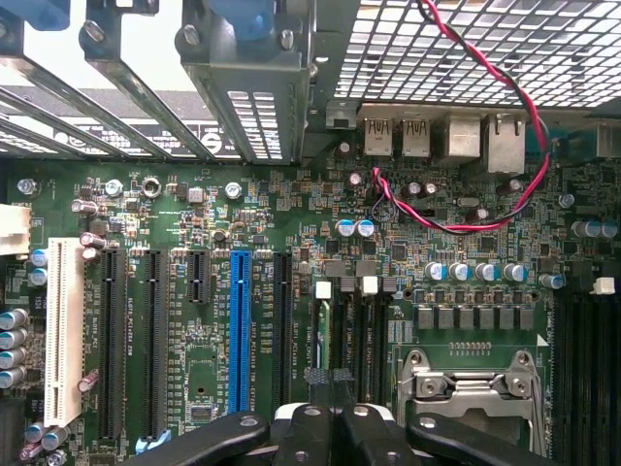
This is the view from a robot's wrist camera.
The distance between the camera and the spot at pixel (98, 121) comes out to 13.1cm.
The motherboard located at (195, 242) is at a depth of 19.1cm.
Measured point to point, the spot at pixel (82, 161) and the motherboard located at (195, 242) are 6.9cm apart.
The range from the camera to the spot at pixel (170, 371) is 19.0cm.
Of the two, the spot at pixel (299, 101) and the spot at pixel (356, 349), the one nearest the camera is the spot at pixel (299, 101).
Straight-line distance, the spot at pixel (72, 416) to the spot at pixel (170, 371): 4.7cm.
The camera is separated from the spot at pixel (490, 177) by 18.0cm.
